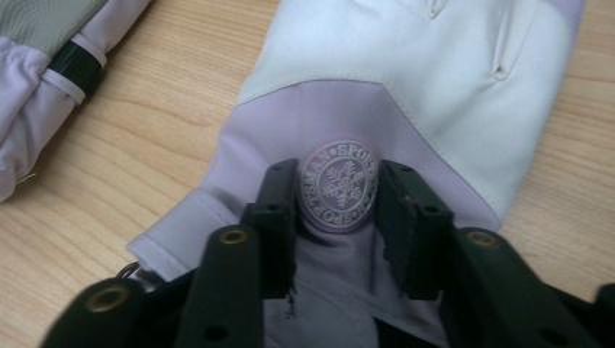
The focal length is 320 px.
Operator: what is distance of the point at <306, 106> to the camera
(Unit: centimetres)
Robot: 9.3 centimetres.
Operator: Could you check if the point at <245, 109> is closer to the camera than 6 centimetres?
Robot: No.
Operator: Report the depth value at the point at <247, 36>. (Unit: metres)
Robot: 0.159 metres.
